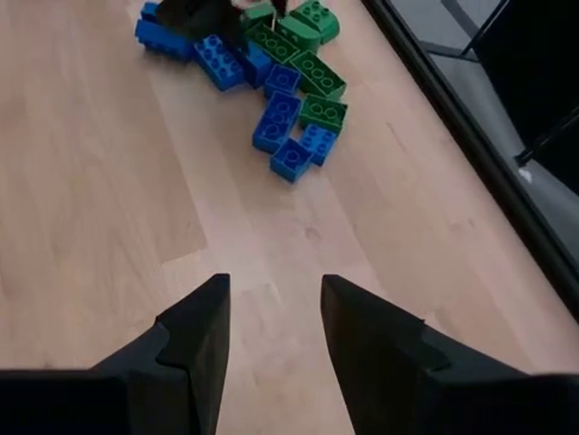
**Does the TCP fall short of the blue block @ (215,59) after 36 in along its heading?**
no

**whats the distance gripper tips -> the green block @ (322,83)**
~14.6 in

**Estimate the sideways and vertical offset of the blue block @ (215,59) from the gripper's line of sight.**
left: 1.7 in and up: 2.8 in

